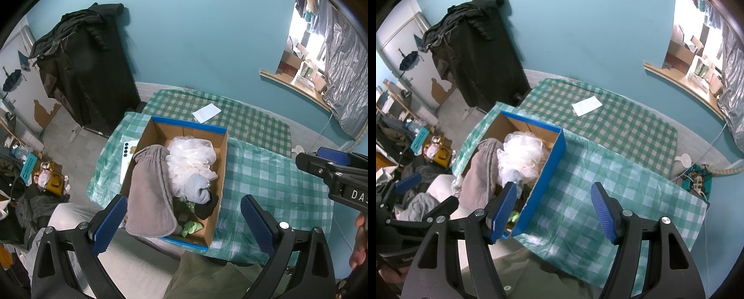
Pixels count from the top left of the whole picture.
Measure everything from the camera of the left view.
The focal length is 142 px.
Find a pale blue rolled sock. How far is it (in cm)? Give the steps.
Position in the image: (197, 187)
Edges: (197, 203), (197, 173)
Span in the image = 203 − 173 = 30 px
Physical span ≈ 6.1 cm
Depth = focal length × physical span ÷ span in the image = 142 × 6.1 ÷ 30 = 28.9 cm
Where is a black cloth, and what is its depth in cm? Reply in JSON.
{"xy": [207, 207], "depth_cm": 30.4}
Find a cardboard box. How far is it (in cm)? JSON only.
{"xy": [222, 165], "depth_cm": 34.1}
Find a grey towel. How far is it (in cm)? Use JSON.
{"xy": [150, 190], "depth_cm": 27.7}
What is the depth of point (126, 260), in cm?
50.8
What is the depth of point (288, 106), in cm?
75.9
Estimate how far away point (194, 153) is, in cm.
32.7
